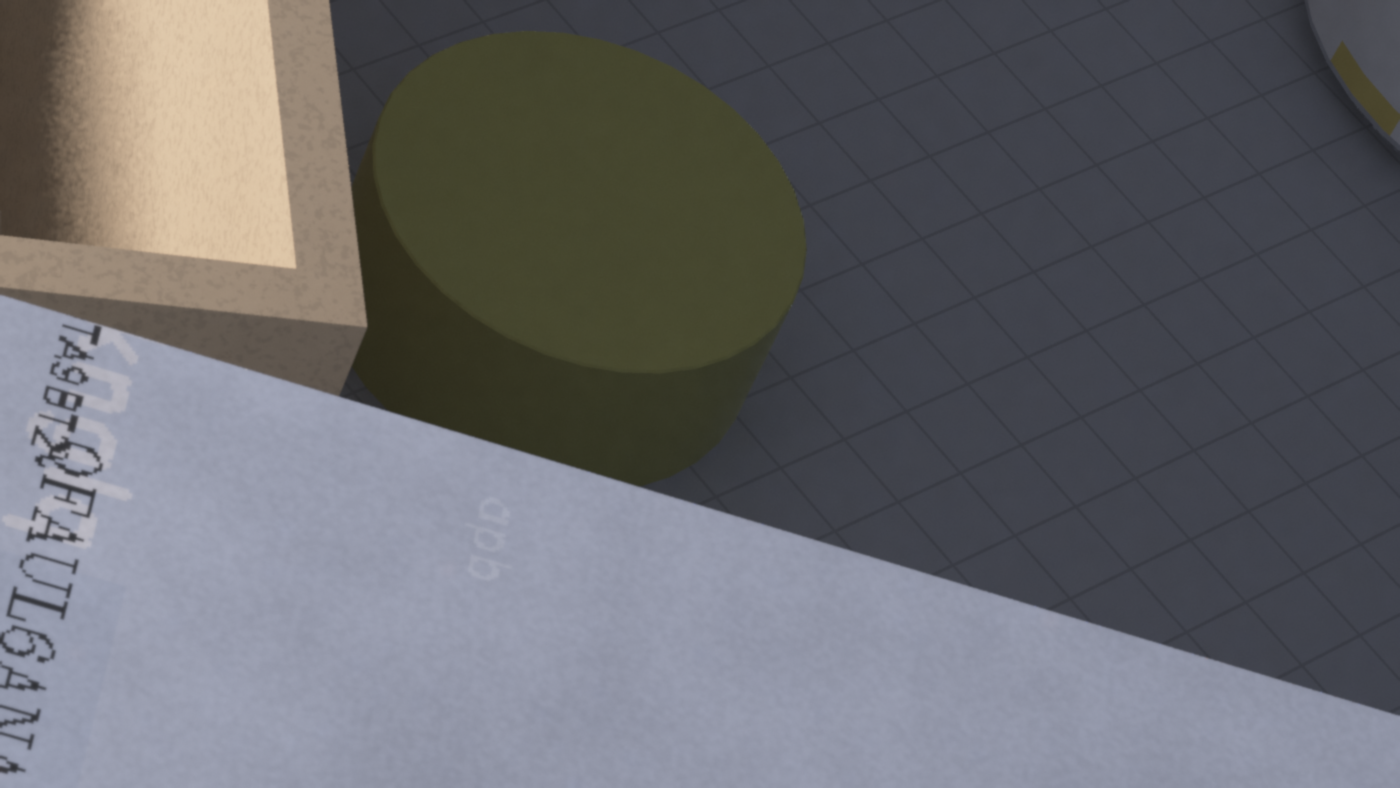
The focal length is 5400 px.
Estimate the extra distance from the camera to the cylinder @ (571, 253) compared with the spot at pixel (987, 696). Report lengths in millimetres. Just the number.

207

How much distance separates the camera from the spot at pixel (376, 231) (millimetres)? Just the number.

698

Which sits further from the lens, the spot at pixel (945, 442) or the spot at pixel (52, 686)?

spot at pixel (945, 442)

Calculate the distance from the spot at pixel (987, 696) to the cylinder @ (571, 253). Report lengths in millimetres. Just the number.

216

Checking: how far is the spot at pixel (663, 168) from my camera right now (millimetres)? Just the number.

717

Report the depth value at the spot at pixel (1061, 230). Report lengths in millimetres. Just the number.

771

